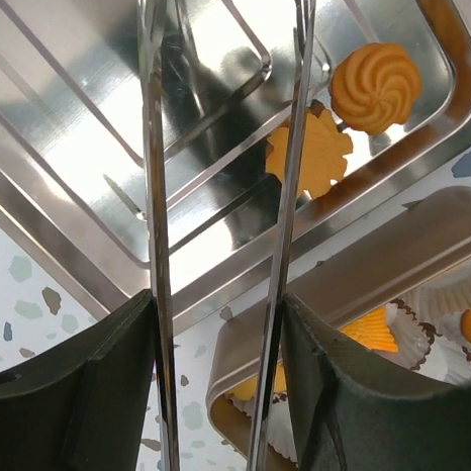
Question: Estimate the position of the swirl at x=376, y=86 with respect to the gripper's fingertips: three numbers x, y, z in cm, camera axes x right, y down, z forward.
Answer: [7.1, -9.1, 3.1]

